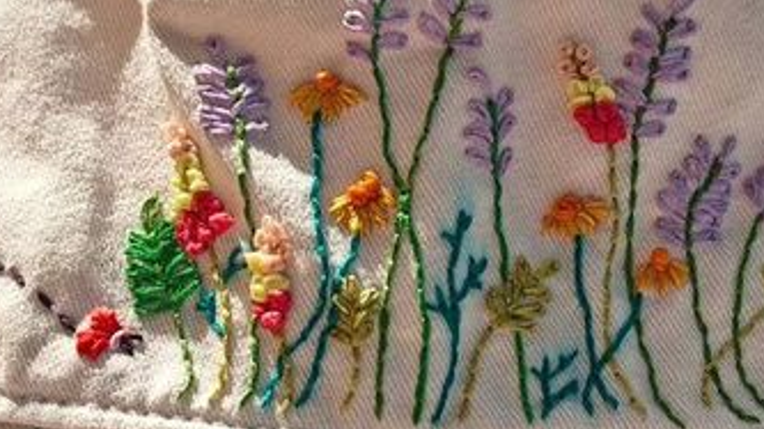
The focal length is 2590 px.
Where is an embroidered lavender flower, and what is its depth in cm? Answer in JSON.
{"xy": [492, 161], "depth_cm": 37.7}
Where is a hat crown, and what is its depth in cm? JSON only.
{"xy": [466, 159], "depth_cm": 37.7}
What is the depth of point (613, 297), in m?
0.380
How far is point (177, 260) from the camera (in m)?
0.375
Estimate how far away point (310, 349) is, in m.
0.371
